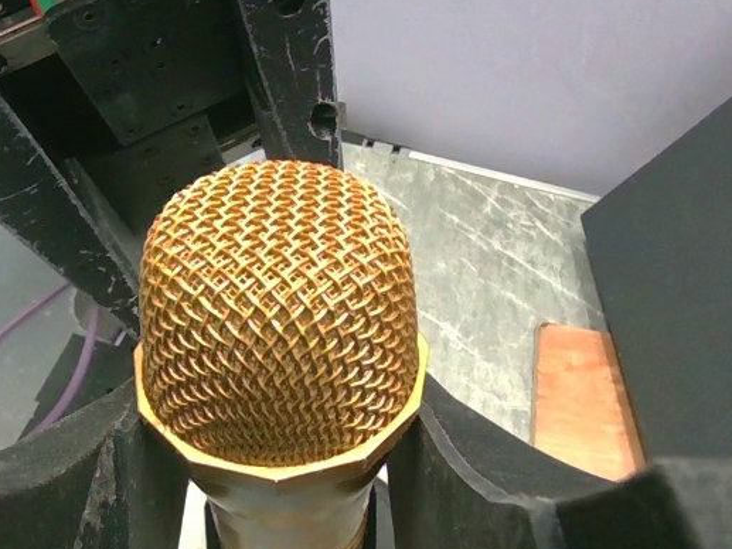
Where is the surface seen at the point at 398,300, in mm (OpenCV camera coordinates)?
(4, 4, 89)

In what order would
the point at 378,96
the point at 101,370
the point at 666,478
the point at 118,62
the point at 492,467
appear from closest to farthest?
1. the point at 666,478
2. the point at 492,467
3. the point at 118,62
4. the point at 101,370
5. the point at 378,96

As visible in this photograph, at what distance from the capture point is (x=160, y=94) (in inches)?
6.05

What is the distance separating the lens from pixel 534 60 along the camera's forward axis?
56.9cm

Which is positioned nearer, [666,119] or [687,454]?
[687,454]

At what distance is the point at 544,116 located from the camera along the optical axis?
61.5cm

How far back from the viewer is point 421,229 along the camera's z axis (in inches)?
23.69

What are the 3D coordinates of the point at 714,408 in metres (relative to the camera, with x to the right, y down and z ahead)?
(0.229, 0.089, 0.424)

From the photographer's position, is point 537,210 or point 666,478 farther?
point 537,210

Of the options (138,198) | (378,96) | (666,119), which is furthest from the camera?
(378,96)

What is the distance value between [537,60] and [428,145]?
0.513 ft

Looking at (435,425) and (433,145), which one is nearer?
(435,425)

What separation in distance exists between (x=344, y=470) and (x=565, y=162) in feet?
2.01

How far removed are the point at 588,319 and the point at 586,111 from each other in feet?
0.64

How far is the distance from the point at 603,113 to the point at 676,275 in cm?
18.9

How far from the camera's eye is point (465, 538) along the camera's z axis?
0.219 ft

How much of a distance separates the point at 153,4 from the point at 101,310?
1.488ft

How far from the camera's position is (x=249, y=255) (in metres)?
0.08

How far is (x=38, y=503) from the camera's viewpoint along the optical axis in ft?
0.20

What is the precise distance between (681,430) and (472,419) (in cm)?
40.5

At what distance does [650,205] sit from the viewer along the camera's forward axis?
51.3cm

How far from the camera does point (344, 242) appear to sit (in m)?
0.08

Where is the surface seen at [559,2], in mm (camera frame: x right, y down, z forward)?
(158, -224, 520)
